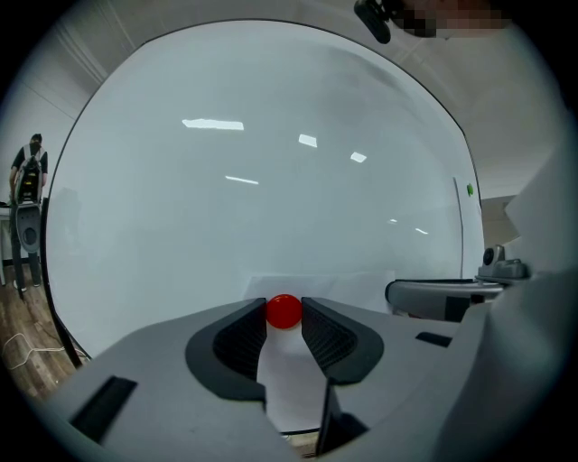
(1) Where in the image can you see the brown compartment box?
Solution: brown compartment box not visible
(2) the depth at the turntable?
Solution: turntable not found
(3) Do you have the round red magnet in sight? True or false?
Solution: true
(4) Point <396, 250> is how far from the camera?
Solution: 12 centimeters
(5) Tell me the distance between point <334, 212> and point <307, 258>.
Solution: 4 centimeters
